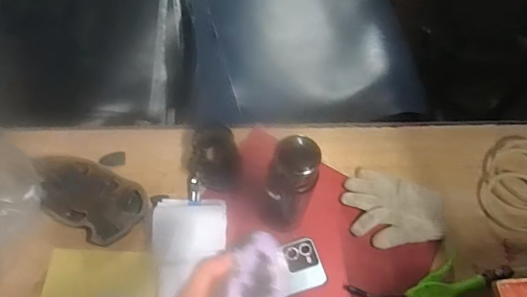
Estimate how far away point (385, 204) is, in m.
0.750
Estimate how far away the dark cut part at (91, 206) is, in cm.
74.0
